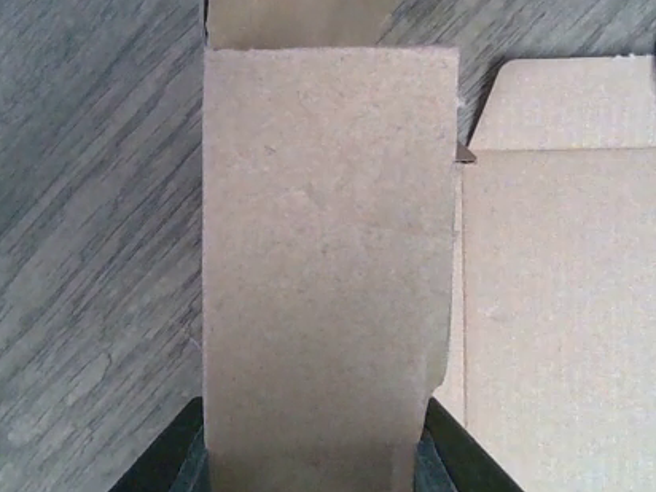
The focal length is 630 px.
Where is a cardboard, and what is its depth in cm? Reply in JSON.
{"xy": [328, 250], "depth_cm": 7.3}
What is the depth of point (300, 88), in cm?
7.2
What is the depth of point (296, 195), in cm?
7.3
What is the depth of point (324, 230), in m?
0.073
